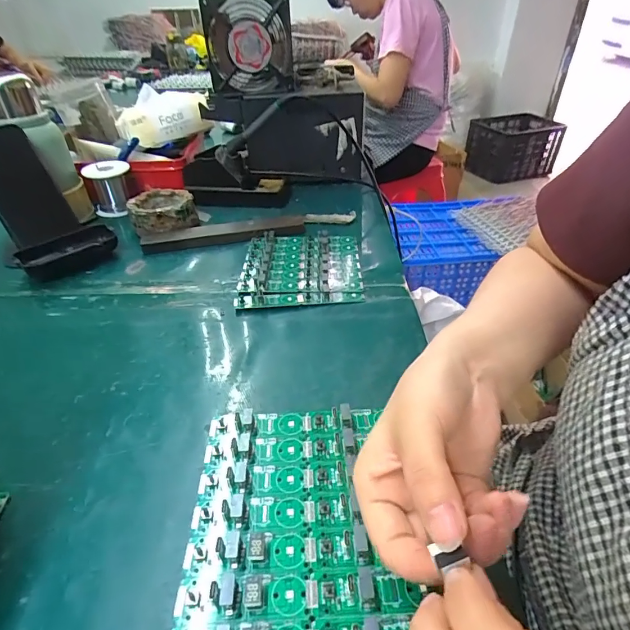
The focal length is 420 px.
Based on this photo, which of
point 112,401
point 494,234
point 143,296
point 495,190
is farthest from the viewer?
point 495,190

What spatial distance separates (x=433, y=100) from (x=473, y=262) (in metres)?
0.631

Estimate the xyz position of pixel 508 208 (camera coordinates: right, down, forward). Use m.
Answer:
(0.609, -0.333, 1.315)

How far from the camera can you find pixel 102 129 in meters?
0.698

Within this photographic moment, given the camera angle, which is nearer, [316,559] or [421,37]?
[316,559]

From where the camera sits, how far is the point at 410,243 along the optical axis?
121.7cm

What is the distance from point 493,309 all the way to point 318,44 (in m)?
2.618

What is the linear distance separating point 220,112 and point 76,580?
1.919 ft

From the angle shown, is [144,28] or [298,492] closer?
[298,492]

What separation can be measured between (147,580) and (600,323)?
0.293 m

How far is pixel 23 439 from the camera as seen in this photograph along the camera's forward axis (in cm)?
31.3

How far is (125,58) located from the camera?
1.754 meters

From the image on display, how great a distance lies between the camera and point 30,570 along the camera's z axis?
9.55 inches

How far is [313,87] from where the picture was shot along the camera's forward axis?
0.644 m

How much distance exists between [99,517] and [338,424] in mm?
165

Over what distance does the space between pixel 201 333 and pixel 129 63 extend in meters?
1.847

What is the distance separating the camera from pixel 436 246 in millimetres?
1216

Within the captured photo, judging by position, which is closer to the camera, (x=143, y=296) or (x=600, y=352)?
(x=600, y=352)

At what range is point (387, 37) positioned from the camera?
1.327 meters

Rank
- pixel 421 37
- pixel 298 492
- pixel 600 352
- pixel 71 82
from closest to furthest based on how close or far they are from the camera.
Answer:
pixel 600 352 → pixel 298 492 → pixel 421 37 → pixel 71 82

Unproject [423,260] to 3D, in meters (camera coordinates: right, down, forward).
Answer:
(0.299, -0.150, 1.147)

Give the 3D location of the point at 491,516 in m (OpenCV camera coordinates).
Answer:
(0.071, 0.080, 0.167)

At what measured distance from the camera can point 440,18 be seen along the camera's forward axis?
4.500 feet
